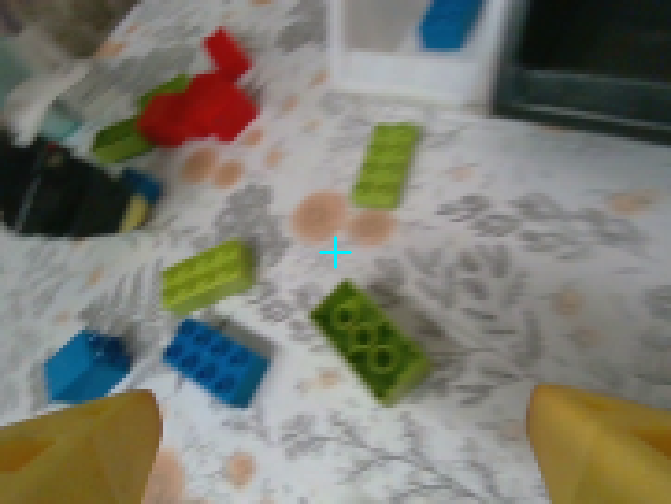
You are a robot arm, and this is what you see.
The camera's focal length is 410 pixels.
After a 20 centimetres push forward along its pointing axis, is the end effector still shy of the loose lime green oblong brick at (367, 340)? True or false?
False.
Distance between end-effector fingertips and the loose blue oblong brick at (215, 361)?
Around 16.9 centimetres, I'd say.
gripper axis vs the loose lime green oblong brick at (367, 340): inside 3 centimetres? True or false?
False.
